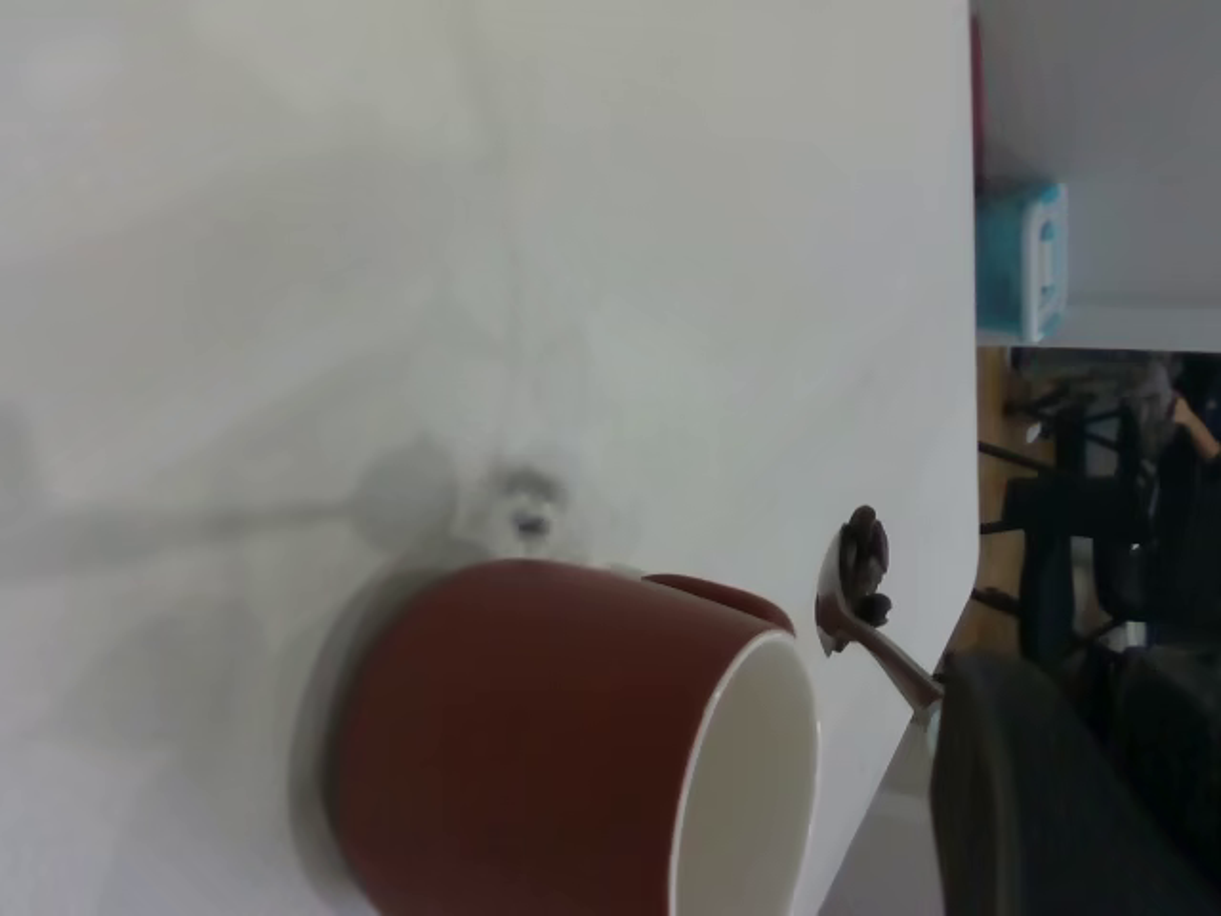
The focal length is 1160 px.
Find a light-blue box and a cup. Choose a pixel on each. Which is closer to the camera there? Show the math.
Light-blue box: pixel (1021, 258), depth: about 138.7 cm
Cup: pixel (556, 747), depth: about 22.6 cm
Depths: 22.6 < 138.7
Answer: cup
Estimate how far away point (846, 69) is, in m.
0.49
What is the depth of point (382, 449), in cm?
26.6
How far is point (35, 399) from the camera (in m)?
0.19
